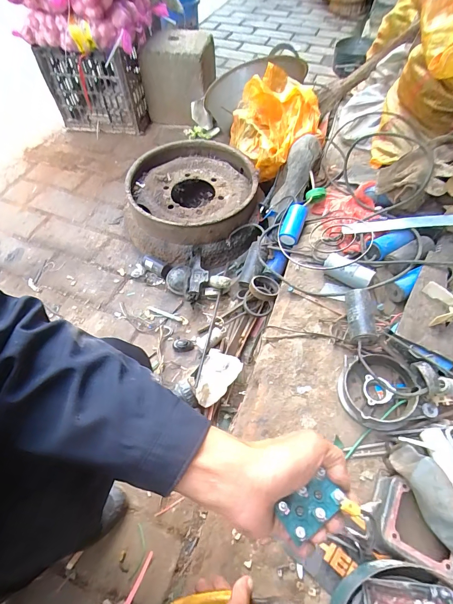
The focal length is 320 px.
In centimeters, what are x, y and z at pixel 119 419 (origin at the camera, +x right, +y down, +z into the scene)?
(-8.9, 9.7, 26.8)

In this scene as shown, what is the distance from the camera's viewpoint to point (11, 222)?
1.240 metres

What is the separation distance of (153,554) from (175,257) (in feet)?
2.334

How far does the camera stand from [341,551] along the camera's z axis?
0.473m

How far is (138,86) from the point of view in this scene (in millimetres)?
1540

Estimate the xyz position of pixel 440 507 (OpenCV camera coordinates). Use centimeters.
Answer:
(28.9, 27.8, 43.8)

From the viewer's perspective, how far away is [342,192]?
3.009 feet

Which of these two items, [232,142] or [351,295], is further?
[232,142]

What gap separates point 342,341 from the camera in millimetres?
654

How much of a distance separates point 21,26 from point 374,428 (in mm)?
1854

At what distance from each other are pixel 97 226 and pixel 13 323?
0.958 m

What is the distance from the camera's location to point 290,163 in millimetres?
933

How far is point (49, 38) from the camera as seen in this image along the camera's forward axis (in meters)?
1.285

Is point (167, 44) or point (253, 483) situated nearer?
point (253, 483)

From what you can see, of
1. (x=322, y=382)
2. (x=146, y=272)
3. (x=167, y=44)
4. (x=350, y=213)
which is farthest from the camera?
(x=167, y=44)

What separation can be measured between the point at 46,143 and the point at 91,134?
0.233 metres

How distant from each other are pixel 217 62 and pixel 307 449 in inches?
92.72

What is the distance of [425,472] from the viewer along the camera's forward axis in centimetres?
45.6

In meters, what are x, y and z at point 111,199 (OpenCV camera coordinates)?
(-0.442, -0.395, 1.249)

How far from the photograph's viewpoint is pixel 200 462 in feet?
0.863

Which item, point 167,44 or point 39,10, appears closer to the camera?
point 39,10

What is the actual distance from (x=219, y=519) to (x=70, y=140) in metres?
1.623

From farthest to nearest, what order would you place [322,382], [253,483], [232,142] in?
1. [232,142]
2. [322,382]
3. [253,483]
